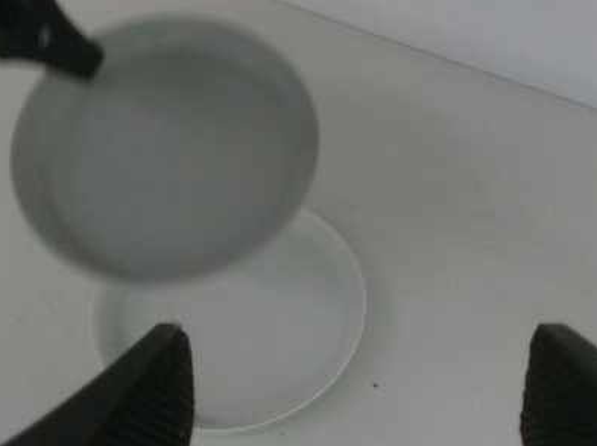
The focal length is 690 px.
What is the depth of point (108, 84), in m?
0.451
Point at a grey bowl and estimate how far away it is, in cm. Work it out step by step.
Location: (167, 149)
Opposite edges: (47, 243), (286, 61)
Apparent span = √((286 - 47)² + (243 - 61)²) = 300 px
Actual span ≈ 18.3 cm
Depth = focal length × actual span / apparent span = 690 × 18.3 / 300 = 42.1 cm
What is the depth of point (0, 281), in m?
0.519
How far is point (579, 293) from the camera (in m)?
0.506
